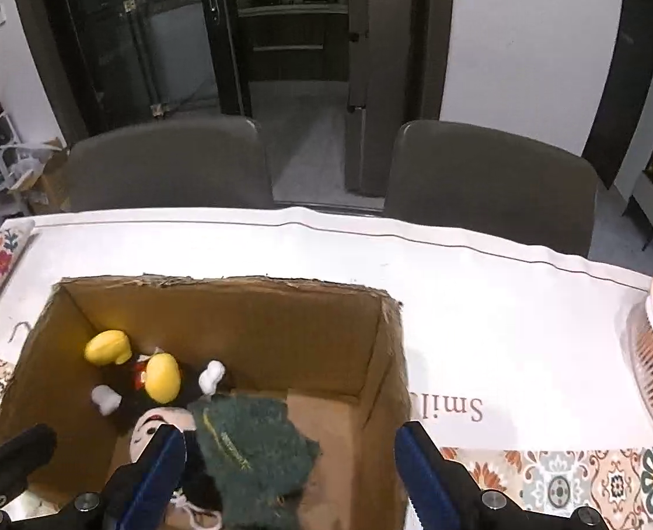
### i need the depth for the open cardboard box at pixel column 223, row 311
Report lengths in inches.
8.8 inches

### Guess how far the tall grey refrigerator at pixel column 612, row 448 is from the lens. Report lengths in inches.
not in this picture

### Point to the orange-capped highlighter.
orange-capped highlighter not found

